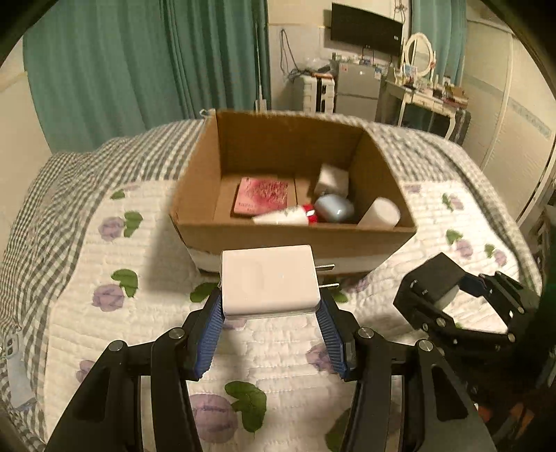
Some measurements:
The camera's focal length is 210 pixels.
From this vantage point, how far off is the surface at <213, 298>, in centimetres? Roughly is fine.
Around 10 cm
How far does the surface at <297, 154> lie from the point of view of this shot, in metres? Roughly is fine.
Around 0.31 m
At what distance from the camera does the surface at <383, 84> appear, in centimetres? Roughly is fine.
Around 149 cm
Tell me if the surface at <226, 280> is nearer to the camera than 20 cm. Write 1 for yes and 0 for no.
1
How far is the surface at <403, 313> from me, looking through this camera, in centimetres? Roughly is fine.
Around 14 cm
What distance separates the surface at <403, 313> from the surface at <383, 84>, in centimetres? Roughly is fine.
Around 231 cm
